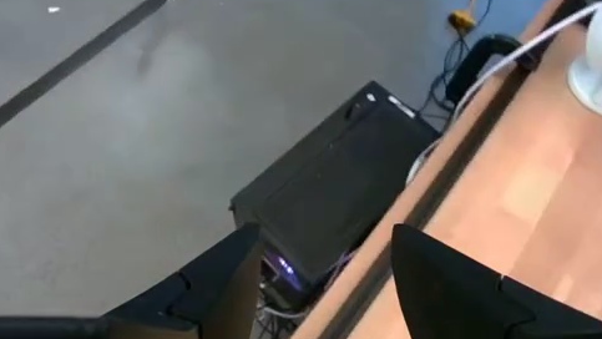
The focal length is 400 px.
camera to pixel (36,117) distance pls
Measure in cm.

140.8 cm or so.

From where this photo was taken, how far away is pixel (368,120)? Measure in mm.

It's about 923 mm away.

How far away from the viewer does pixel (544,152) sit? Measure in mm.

501 mm or so.

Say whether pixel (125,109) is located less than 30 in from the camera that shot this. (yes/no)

No.

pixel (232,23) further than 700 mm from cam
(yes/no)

Yes.

